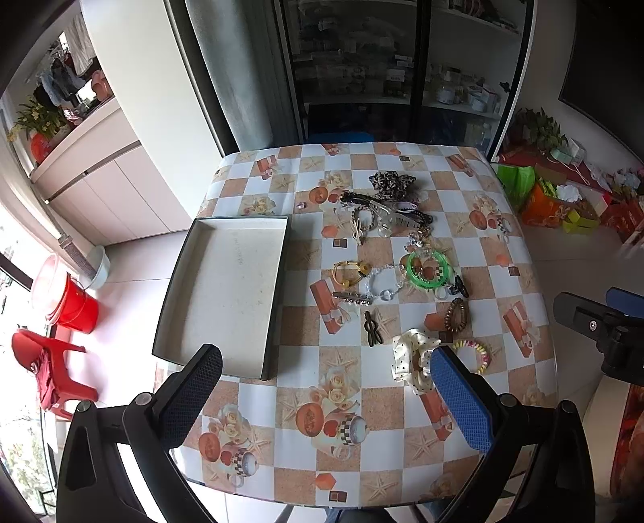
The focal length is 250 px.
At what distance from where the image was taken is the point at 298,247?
1.512ft

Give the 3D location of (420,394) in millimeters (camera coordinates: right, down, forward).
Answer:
(138, 172, 311)

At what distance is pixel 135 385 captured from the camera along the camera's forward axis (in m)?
0.88

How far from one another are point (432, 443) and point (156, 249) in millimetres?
1536

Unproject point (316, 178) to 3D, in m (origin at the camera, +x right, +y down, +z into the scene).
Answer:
(-0.019, -0.222, 0.545)

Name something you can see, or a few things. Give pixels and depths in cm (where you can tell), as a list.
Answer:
- green bangle (429, 268)
- pastel coil bracelet (475, 353)
- leopard scrunchie (389, 182): 47.3 cm
- checkered table (454, 441): 27.7 cm
- empty shallow box (229, 294): 41.8 cm
- cream dotted scrunchie (414, 357): 32.1 cm

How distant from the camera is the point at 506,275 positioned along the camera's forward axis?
0.39 metres

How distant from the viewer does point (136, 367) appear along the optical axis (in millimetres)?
921

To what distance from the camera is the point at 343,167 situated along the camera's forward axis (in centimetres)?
55.9

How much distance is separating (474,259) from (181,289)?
57.0 cm

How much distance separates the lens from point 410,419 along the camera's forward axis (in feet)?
1.01

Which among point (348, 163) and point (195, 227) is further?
point (348, 163)

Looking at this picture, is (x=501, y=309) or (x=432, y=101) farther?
(x=432, y=101)

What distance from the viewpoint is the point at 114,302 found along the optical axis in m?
1.10

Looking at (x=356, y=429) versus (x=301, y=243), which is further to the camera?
(x=301, y=243)

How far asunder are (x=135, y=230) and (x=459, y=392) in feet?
5.20

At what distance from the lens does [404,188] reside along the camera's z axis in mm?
475

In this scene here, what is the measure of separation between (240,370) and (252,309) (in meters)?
0.10
